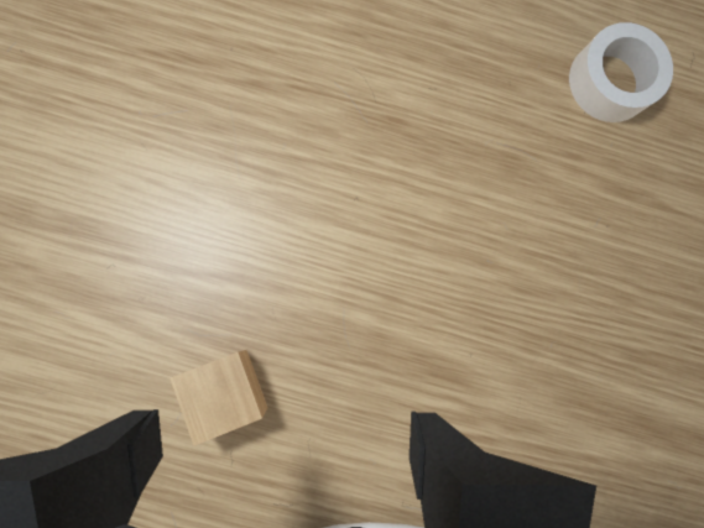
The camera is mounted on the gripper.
I'd like the distance from the camera to the cube at (219, 397).
A: 12.3 centimetres B: 21.8 centimetres C: 38.7 centimetres
B
Range to the point at (17, 261)?
A: 24.9 centimetres B: 11.8 centimetres C: 52.6 centimetres
A
What's the distance to the point at (176, 127) from the camera position?
A: 12.3 centimetres B: 26.5 centimetres
B
Need depth of the point at (308, 327) from the camera.
A: 12.8 centimetres B: 103.6 centimetres C: 25.7 centimetres D: 51.6 centimetres
C
